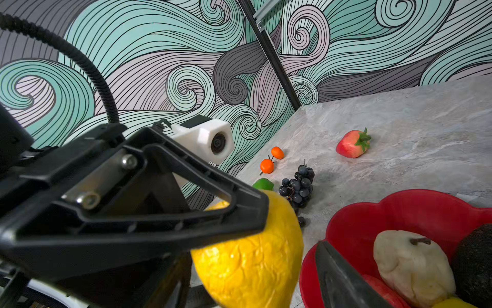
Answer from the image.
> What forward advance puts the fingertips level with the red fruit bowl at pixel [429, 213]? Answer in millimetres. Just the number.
105
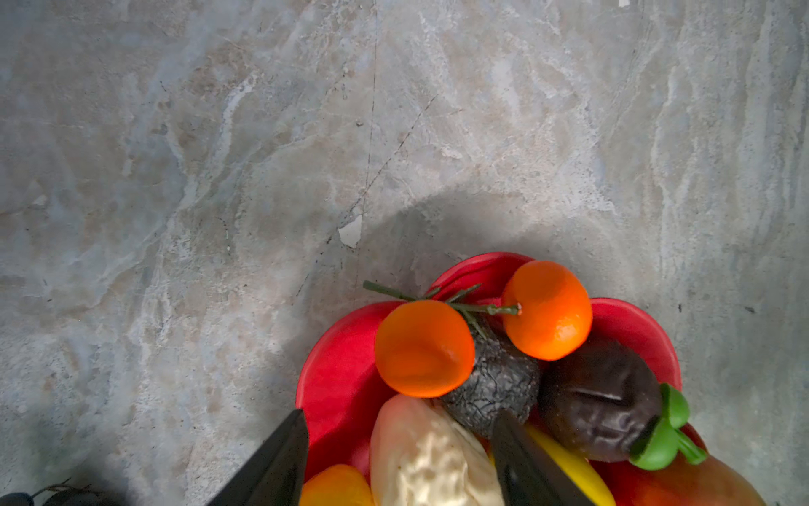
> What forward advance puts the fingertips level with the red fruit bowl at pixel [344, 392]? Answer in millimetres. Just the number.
47
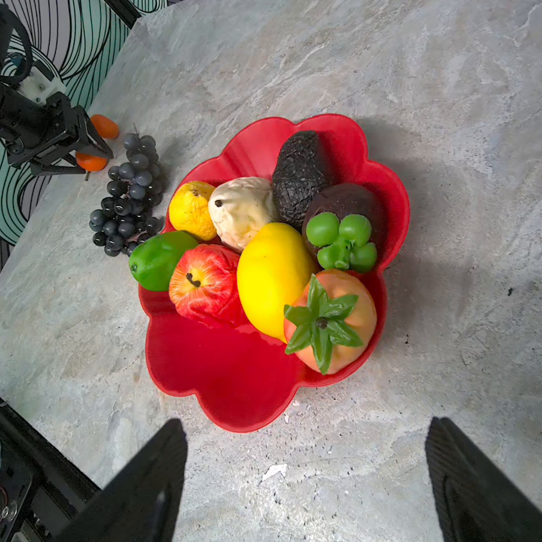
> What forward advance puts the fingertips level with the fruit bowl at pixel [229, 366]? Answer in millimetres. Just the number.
142
